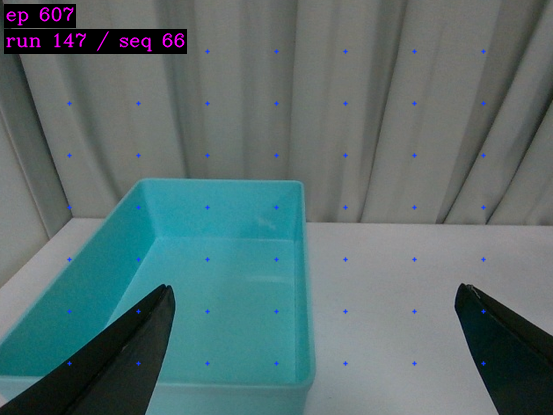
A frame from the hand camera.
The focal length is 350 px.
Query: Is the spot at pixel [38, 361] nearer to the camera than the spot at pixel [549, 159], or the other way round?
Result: the spot at pixel [38, 361]
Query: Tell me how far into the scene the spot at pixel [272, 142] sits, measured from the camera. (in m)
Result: 0.533 m
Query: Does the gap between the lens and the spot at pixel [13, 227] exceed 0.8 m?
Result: no
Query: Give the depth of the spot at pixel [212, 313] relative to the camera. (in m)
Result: 0.422 m
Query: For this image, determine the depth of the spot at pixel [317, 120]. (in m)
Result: 0.502 m
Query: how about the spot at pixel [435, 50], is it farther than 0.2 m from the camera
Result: yes
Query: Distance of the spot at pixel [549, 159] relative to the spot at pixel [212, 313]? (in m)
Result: 0.543 m
